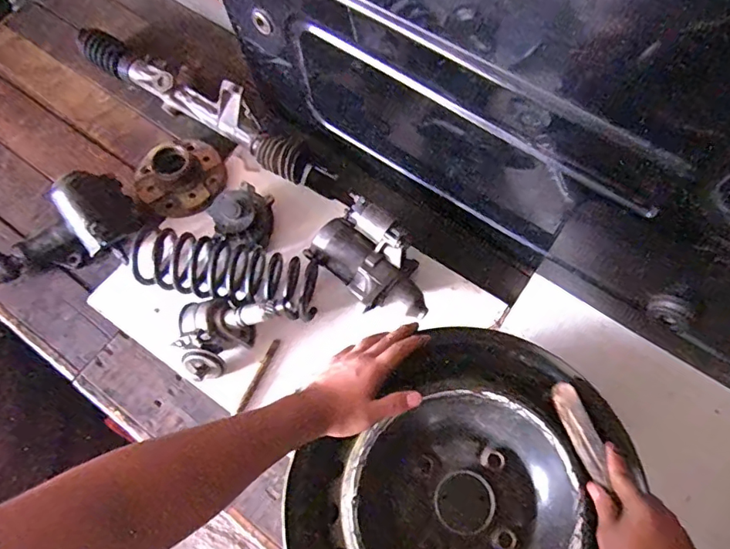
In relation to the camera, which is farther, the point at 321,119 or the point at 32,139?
the point at 32,139

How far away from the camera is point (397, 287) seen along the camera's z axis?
733 millimetres

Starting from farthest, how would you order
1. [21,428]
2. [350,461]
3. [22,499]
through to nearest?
[21,428] → [350,461] → [22,499]

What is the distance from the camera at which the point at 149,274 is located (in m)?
0.773

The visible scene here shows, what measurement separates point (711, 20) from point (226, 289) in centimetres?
73.5

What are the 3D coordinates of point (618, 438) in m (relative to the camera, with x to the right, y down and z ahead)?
(0.278, 0.180, 0.549)

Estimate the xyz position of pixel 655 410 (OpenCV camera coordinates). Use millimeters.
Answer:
(414, 193, 714)

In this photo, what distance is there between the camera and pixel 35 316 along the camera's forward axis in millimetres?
793

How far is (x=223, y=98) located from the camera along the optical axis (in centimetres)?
85.6

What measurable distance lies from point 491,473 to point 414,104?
0.547m

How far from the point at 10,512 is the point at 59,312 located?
55.1 cm

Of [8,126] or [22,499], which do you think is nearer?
[22,499]

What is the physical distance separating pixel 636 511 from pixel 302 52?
68.7 cm

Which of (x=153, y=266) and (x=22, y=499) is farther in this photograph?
(x=153, y=266)

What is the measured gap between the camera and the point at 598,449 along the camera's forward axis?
535mm

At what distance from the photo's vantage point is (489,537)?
1.799 feet

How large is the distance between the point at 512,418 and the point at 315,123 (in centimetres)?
52.1

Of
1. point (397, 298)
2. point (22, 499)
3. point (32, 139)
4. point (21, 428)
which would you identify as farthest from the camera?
point (32, 139)

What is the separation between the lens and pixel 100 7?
1.047m

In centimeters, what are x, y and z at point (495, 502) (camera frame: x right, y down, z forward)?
(14.6, 25.2, 55.9)

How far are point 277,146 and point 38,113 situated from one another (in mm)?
482

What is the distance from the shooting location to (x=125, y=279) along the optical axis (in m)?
0.783

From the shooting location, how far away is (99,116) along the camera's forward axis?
99.1cm
